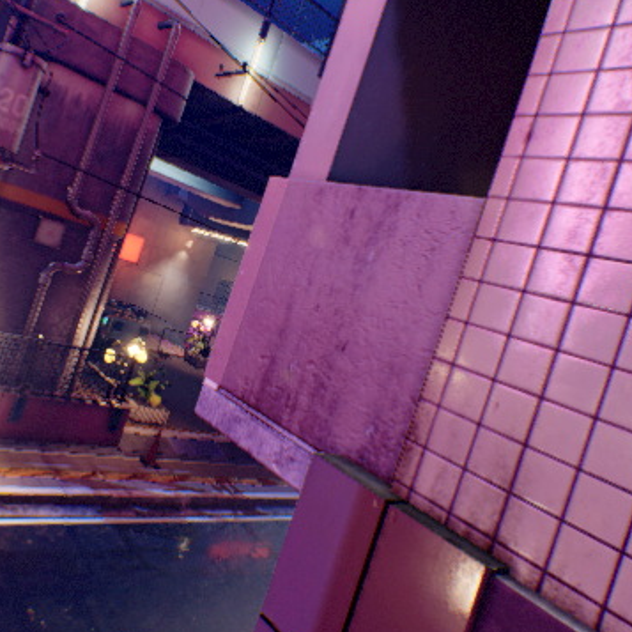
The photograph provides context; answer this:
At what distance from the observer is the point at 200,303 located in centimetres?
6375

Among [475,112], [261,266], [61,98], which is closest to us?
[261,266]

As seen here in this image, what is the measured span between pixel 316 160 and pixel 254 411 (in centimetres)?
118

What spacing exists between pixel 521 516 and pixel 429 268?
0.81 metres

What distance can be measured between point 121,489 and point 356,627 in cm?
1053

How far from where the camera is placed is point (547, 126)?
185 centimetres

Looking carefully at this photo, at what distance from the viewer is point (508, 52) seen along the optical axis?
3.24 m

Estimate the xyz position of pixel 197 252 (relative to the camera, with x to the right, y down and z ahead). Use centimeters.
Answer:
(-766, -412, 3507)

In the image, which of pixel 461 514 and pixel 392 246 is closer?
pixel 461 514

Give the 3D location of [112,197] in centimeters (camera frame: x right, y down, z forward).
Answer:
(-491, -286, 1280)

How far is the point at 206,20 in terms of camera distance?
14002mm

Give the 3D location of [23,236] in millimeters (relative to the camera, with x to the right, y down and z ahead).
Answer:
(-6530, -1774, 11648)

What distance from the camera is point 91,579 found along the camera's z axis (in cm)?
850

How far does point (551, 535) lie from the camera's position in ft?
5.43

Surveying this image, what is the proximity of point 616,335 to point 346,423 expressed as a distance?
94cm

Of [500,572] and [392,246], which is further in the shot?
[392,246]

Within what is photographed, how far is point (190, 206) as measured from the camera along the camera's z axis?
30323mm

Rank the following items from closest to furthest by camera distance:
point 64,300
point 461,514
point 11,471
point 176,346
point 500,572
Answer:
point 500,572, point 461,514, point 11,471, point 64,300, point 176,346

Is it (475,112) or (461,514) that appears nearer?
(461,514)

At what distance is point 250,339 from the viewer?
263 cm

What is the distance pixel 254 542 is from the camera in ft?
39.0

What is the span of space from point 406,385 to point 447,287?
0.36 metres

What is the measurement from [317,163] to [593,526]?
1.70 m
